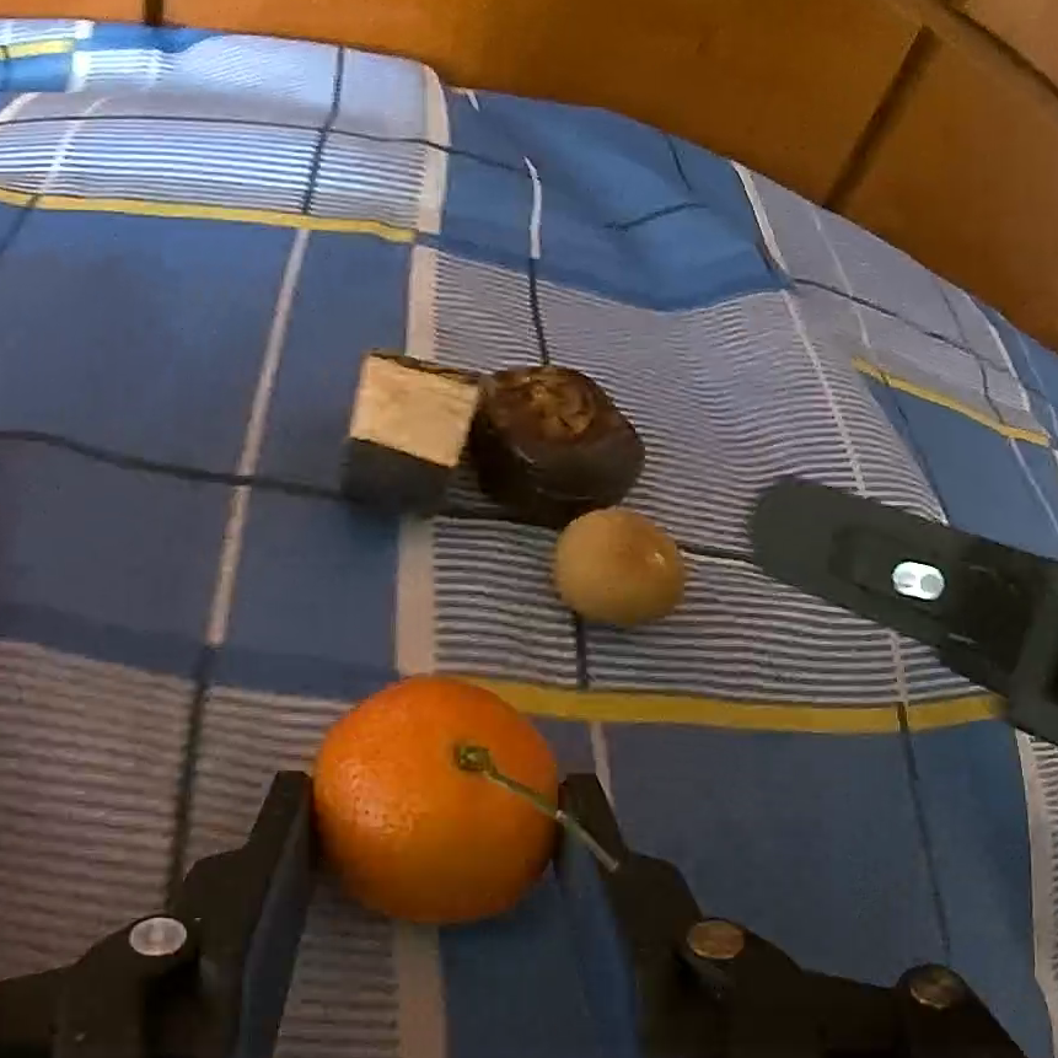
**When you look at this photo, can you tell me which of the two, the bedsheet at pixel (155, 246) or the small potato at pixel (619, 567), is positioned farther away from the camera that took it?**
bedsheet

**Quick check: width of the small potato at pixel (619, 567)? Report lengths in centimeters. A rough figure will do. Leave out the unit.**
3

